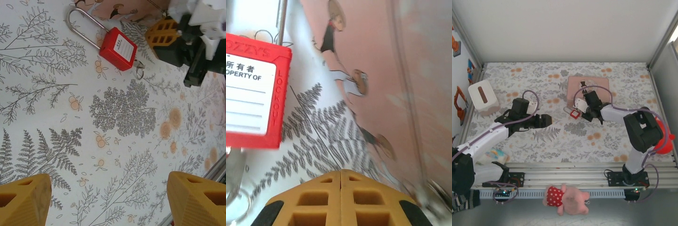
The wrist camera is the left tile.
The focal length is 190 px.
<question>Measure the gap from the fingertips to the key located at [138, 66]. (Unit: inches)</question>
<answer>roughly 9.3 inches</answer>
